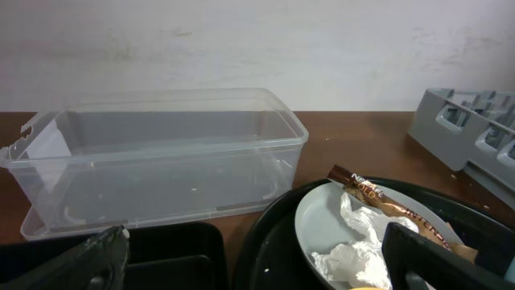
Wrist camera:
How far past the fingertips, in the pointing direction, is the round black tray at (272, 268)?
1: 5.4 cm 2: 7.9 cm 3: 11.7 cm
3
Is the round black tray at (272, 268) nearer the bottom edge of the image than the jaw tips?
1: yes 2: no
1
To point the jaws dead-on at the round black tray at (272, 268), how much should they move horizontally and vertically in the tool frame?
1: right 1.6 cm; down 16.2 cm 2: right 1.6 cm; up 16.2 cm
1
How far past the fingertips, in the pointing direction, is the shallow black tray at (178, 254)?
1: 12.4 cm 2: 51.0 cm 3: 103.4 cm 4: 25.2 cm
1
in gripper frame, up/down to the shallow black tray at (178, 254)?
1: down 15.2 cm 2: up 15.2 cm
1
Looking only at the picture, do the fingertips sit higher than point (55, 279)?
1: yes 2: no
1
